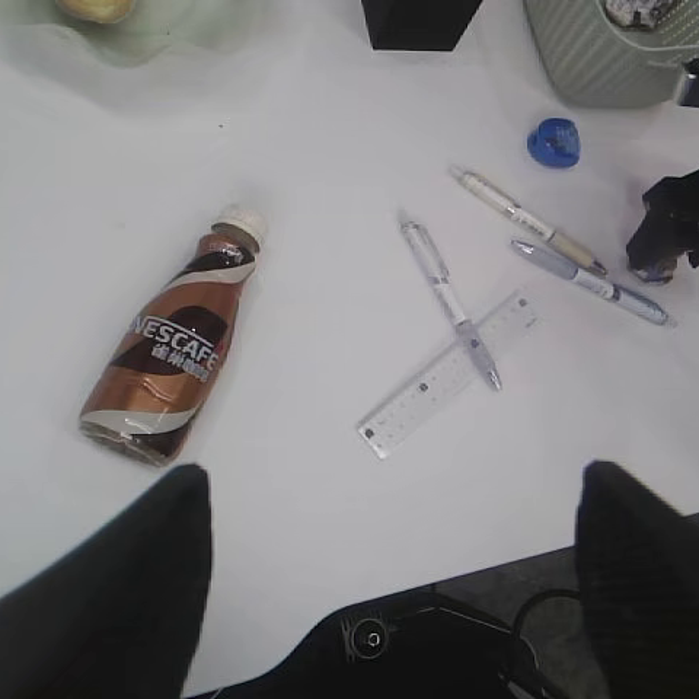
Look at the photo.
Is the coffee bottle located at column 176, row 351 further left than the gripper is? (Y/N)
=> Y
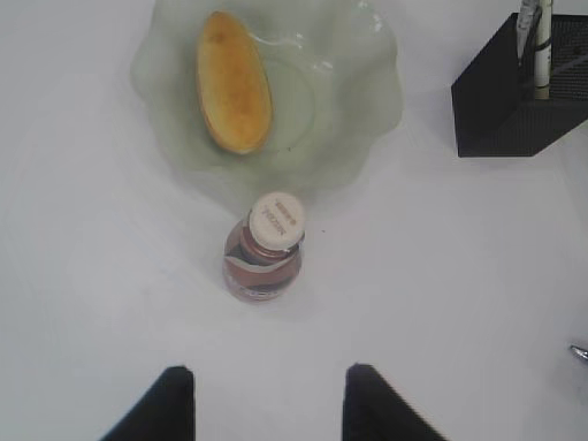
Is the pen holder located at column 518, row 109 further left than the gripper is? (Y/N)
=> N
